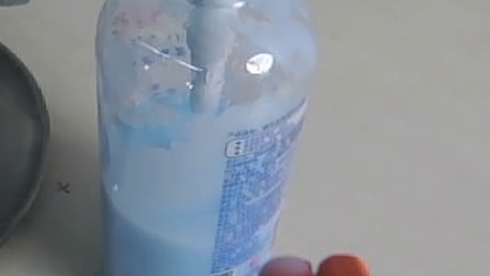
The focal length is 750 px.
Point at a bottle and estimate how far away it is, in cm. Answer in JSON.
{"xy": [207, 51], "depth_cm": 26.4}
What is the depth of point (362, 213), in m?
0.448
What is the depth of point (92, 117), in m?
0.468
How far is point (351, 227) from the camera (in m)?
0.440
